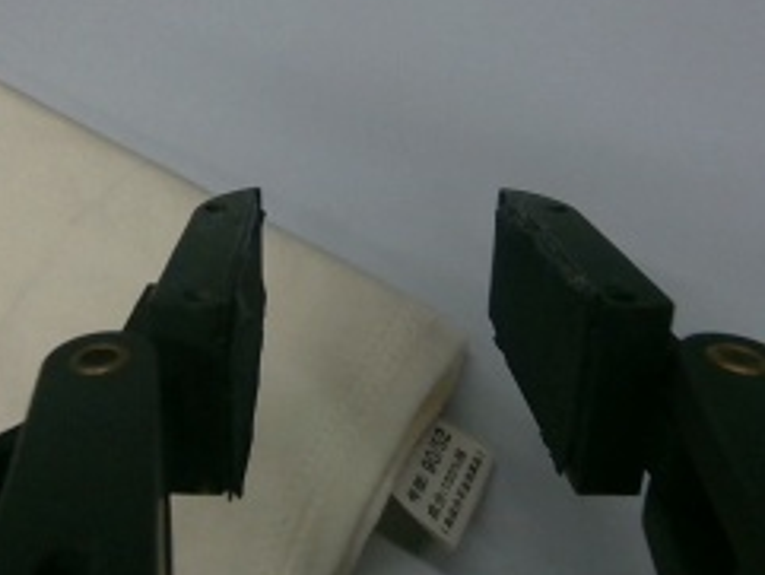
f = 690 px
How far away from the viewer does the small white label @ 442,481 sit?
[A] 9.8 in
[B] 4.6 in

B

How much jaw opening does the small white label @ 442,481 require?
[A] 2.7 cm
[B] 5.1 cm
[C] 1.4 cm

C

